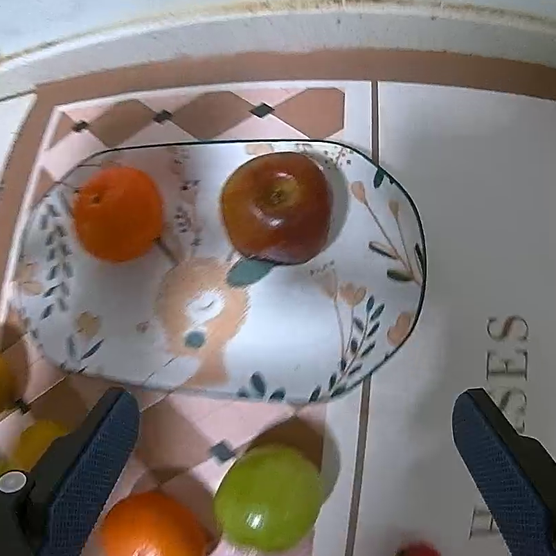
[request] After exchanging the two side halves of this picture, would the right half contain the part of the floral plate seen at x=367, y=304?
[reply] No
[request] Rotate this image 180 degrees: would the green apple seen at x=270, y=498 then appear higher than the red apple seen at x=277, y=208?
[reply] Yes
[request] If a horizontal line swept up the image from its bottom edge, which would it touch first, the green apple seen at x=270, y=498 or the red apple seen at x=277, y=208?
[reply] The green apple
